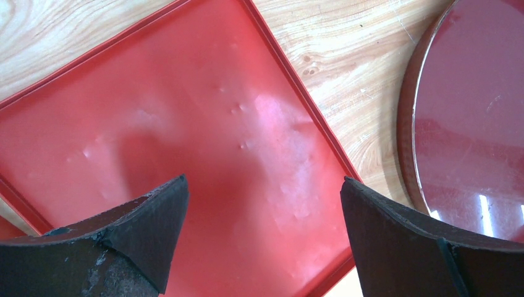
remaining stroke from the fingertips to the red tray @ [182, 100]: 6.7 centimetres
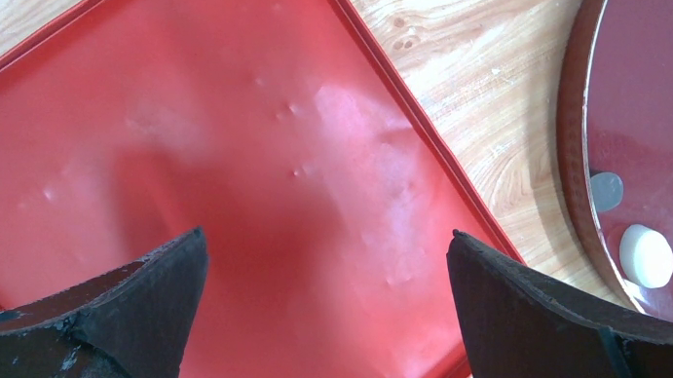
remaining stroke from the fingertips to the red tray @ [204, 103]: 6.6 centimetres
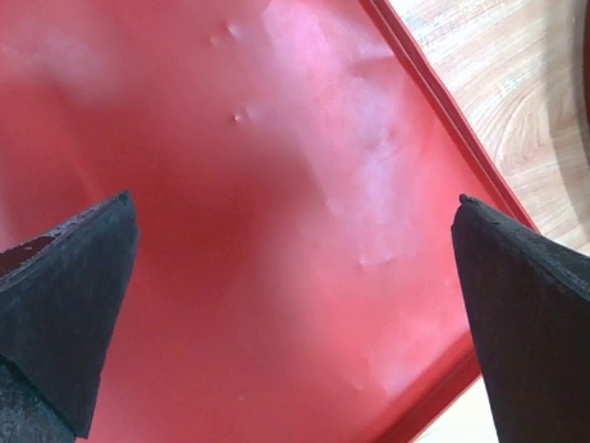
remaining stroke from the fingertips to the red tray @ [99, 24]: 5.9 centimetres
